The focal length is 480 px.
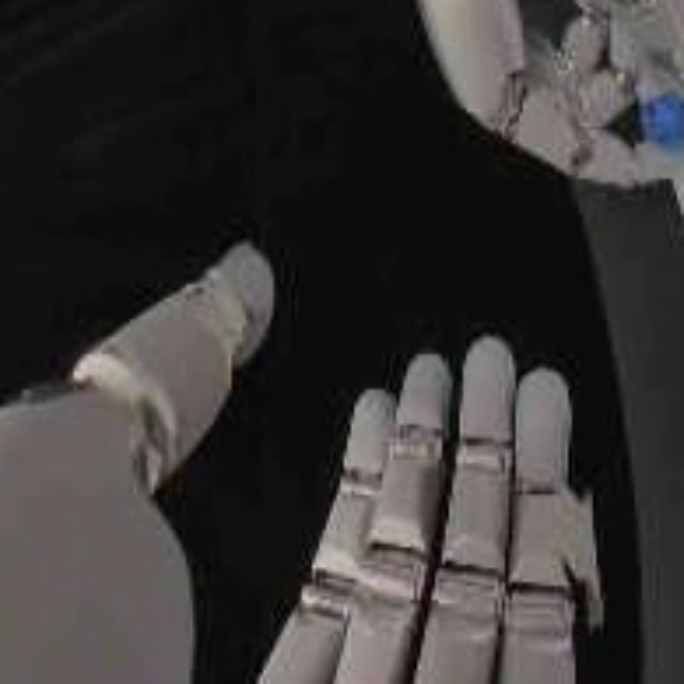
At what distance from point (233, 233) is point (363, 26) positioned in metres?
0.417

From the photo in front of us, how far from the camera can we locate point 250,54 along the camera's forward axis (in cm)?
89.4

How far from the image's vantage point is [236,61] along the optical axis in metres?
0.894

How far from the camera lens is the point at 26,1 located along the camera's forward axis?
47.01 inches

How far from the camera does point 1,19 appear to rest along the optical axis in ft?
3.930

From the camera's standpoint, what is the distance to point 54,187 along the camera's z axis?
34.53 inches

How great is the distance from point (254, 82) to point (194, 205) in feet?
0.774

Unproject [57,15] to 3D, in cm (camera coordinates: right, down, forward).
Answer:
(-73.4, -78.0, 111.3)

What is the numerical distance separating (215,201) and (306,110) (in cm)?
20.1

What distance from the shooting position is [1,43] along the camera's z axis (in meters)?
1.141

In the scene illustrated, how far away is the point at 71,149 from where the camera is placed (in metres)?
0.904

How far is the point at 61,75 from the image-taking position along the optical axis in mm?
1008

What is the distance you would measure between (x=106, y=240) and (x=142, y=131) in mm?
206

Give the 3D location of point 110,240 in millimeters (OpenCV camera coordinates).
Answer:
(-403, -159, 797)

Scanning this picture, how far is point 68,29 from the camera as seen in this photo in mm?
1073

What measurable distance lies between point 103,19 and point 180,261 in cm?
72.0

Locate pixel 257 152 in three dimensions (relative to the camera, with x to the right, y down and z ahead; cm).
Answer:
(-13.2, -25.9, 79.8)
